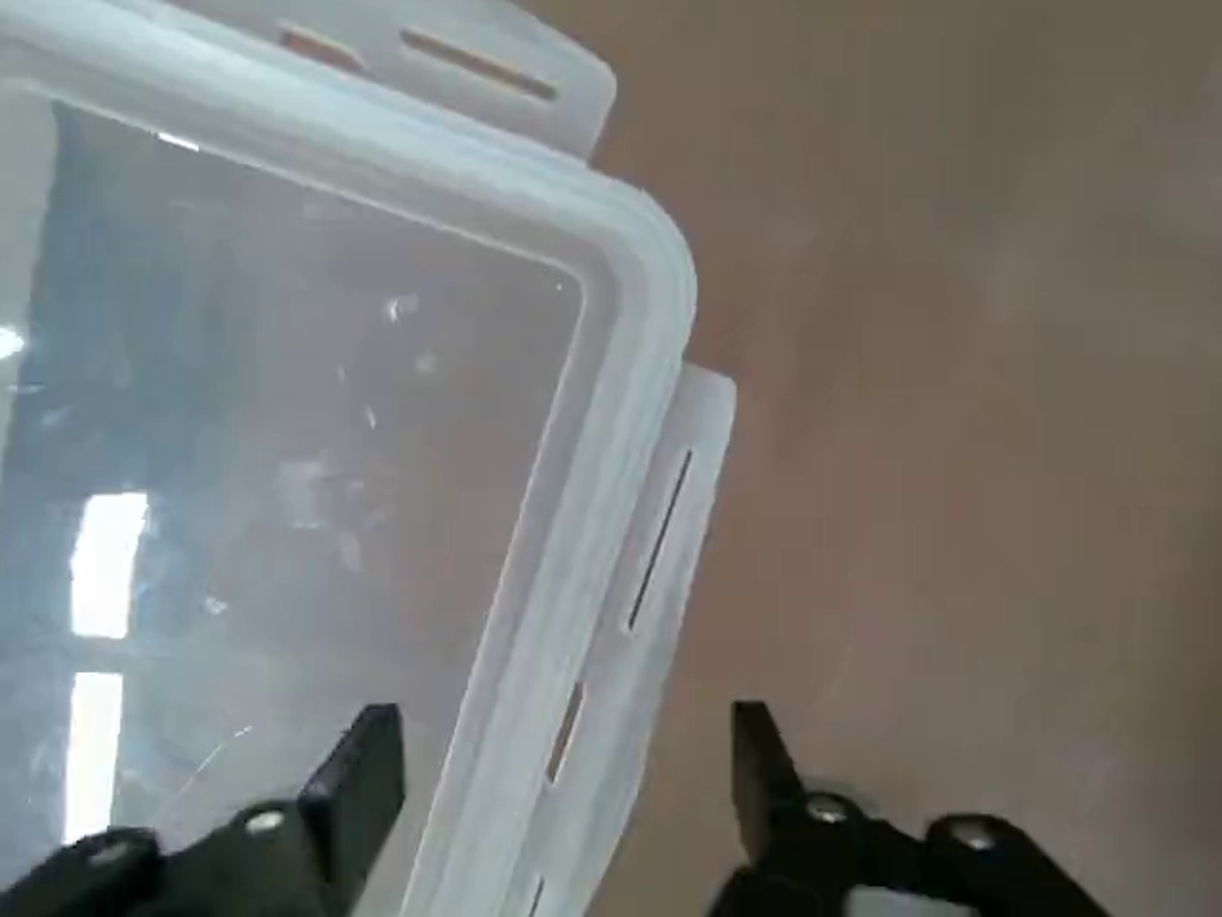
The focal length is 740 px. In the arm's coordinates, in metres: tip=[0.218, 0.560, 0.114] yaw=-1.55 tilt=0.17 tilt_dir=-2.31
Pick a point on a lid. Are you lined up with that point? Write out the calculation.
Lid: pixel (340, 342)
Where the gripper would land: (567, 675)
Offset right in the picture ≈ -0.063 m
Offset up in the picture ≈ 0.073 m
Picture right, in the arm's axes = (cos(yaw), sin(yaw)) = (cos(-1.55), sin(-1.55)) = (0.021, -1.000)
Picture up, in the arm's axes = (-sin(yaw), cos(yaw)) = (1.000, 0.021)
Move = offset right * picture right + offset up * picture up = -0.063 * (0.021, -1.000) + 0.073 * (1.000, 0.021) = (0.072, 0.065) m
New position = tip + move = (0.218, 0.560) + (0.072, 0.065) = (0.290, 0.625) m
Distance to move = sqrt(0.072^2 + 0.065^2) = 0.097 m
Lined up (within 0.02 m)? 0.097 >= 0.02, so no
